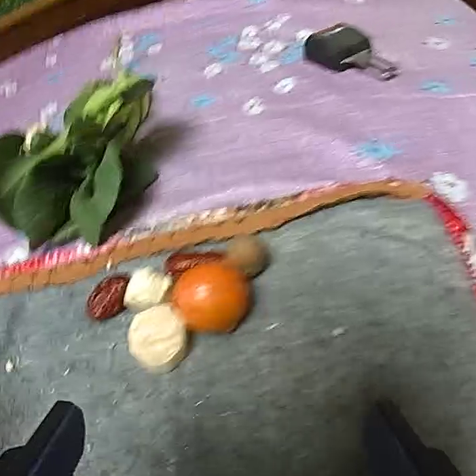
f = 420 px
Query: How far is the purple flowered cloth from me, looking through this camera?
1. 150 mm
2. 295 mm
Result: 2
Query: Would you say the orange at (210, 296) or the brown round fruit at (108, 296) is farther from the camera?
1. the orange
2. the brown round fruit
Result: 2
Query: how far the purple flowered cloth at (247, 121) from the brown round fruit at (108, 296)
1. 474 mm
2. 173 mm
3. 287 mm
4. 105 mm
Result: 2
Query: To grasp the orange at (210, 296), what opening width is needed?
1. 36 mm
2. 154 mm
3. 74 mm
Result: 1
